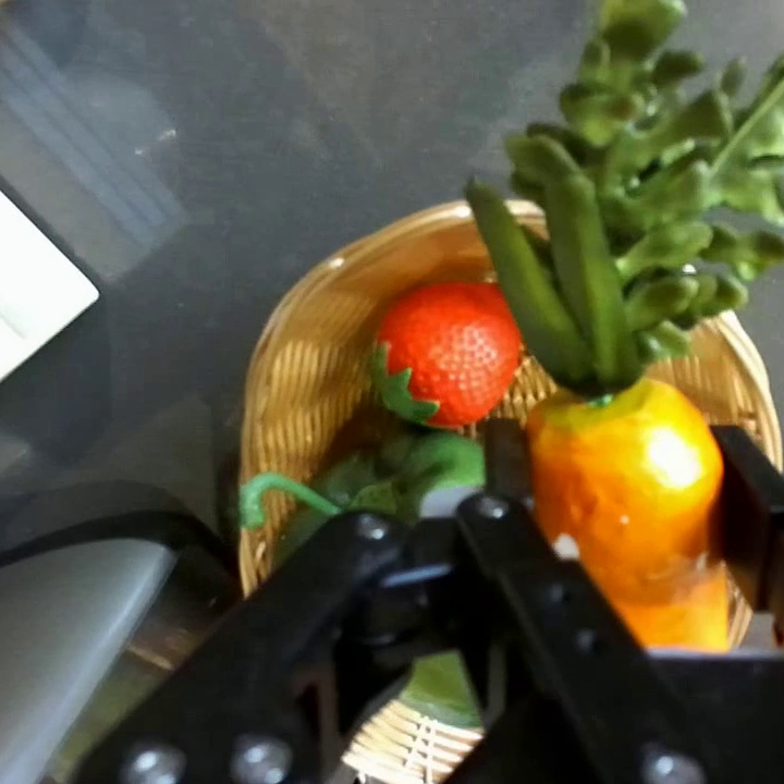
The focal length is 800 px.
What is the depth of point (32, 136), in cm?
25.0
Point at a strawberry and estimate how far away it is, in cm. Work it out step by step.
Position in the image: (454, 352)
Endpoints: (447, 282), (447, 428)
Size in pixels = 428 - 282 = 146 px
Actual size ≈ 4.2 cm
Depth = focal length * actual size / size in pixels = 800 * 4.2 / 146 = 23.0 cm
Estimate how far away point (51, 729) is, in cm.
22.3
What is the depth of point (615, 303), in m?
0.138
